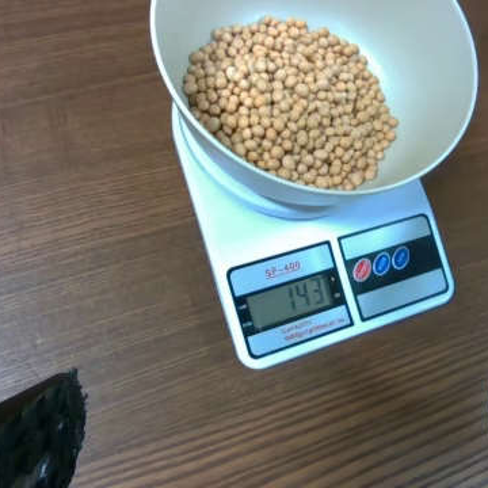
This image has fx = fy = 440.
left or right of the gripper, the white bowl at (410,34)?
Right.

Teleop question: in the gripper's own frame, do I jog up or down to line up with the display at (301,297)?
Down.

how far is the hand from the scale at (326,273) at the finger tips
~18.1 cm.

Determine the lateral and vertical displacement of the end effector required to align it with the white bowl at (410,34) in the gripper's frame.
Right by 6.9 cm and up by 7.0 cm.

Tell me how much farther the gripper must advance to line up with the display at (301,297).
~15.7 cm.

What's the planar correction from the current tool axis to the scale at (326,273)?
Right by 1.8 cm and down by 6.4 cm.

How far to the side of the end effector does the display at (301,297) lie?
Right by 0.3 cm.

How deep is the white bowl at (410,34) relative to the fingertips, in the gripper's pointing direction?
~22.6 cm.

